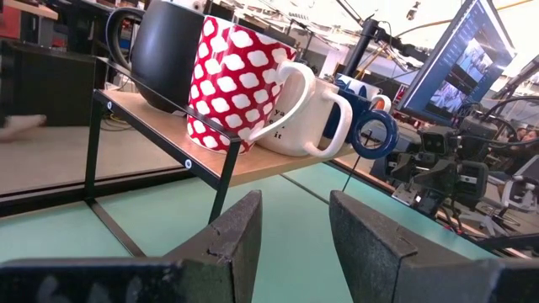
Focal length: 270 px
1. Measure the sideways offset of the handle at (330, 96) from the jaws. Measure in mm. Positive means right.
48
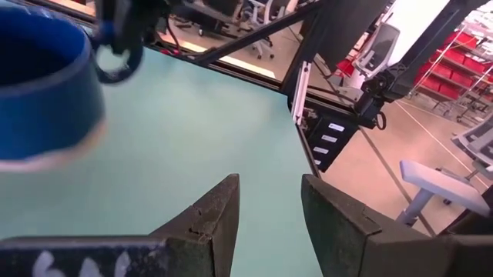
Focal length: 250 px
2. Measure the sideways offset of the handle from the jaws. Measure in mm. Positive means right.
-138
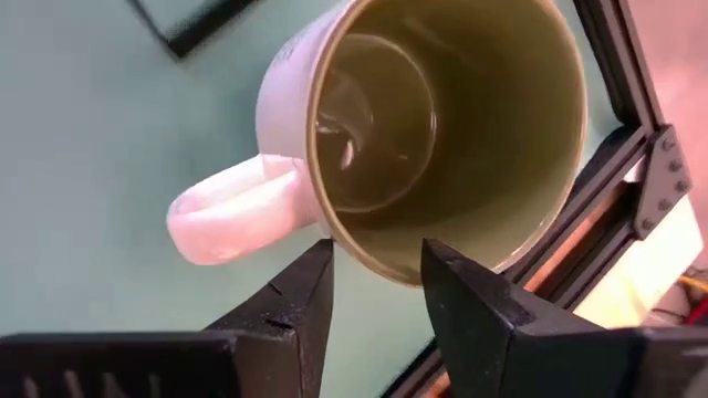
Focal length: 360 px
3. Measure the sideways offset of the handle from the jaws. Measure in mm. Use signs: + is right.
-42
